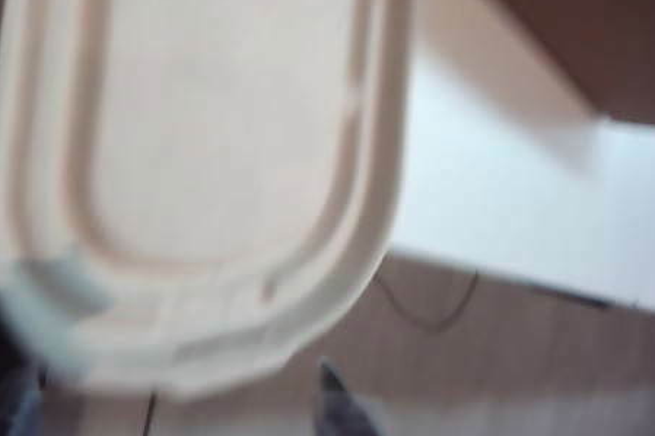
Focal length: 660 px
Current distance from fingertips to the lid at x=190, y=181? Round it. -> 6 centimeters.
